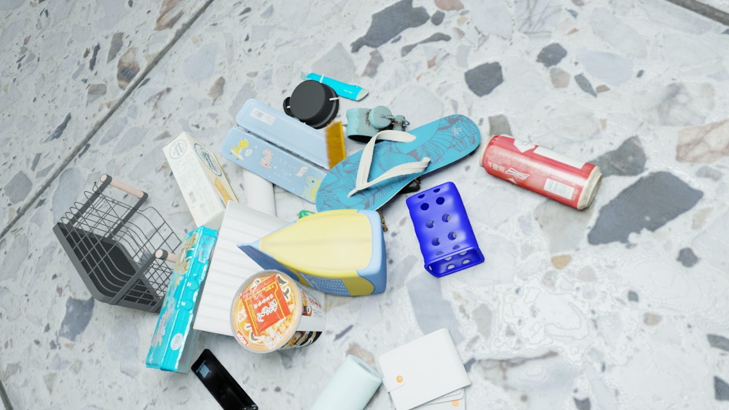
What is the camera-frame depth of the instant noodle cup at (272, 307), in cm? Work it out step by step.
Edge pixels: (229, 314), (325, 314)
Physical span parallel to the image plane: about 15.1 cm
Apparent span = 325 - 229 = 96 px
Focal length: about 520 px
Distance from the camera = focal length * physical span / apparent span = 520 * 15.1 / 96 = 81.8 cm
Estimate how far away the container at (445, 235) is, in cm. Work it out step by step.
Edge pixels: (426, 190), (457, 271)
Physical span parallel to the image plane: about 13.4 cm
Apparent span = sqrt((457 - 426)^2 + (271 - 190)^2) = 87 px
Distance from the camera = focal length * physical span / apparent span = 520 * 13.4 / 87 = 80.1 cm
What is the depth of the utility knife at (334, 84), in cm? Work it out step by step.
Edge pixels: (301, 76), (366, 96)
Physical span parallel to the image plane: about 13.1 cm
Apparent span = sqrt((366 - 301)^2 + (96 - 76)^2) = 68 px
Distance from the camera = focal length * physical span / apparent span = 520 * 13.1 / 68 = 100.2 cm
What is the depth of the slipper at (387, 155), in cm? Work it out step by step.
Edge pixels: (315, 206), (477, 126)
Physical span parallel to the image plane: about 28.8 cm
Apparent span = sqrt((477 - 315)^2 + (206 - 126)^2) = 181 px
Distance from the camera = focal length * physical span / apparent span = 520 * 28.8 / 181 = 82.7 cm
